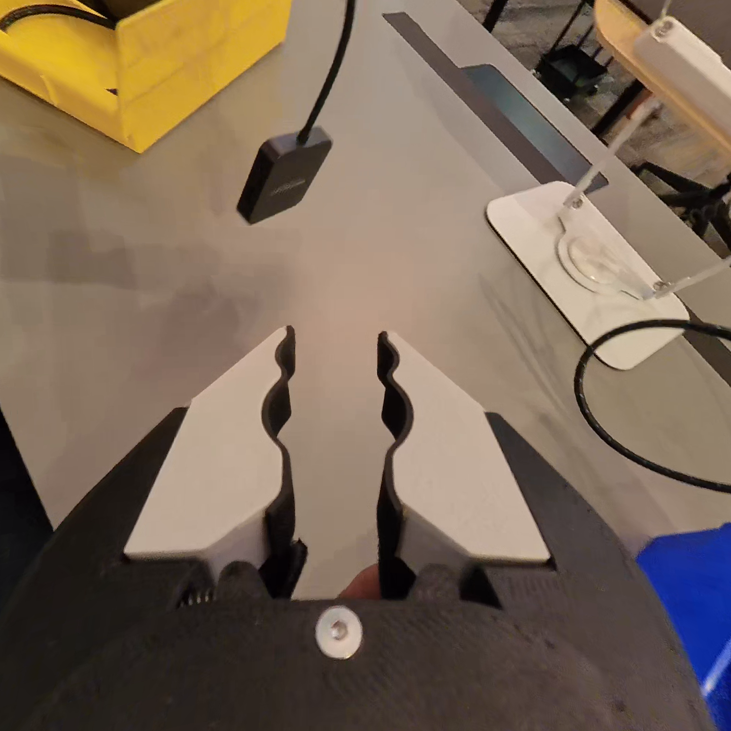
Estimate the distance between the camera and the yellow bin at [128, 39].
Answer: approximately 24.5 cm
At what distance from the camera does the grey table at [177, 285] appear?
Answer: approximately 28.3 cm
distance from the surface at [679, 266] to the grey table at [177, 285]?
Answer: approximately 58.1 cm
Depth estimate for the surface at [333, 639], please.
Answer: approximately 5.2 cm
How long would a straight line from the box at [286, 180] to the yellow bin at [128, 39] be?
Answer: approximately 14.4 cm
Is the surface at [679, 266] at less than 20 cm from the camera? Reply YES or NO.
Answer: NO
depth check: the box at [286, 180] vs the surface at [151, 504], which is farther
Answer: the box at [286, 180]
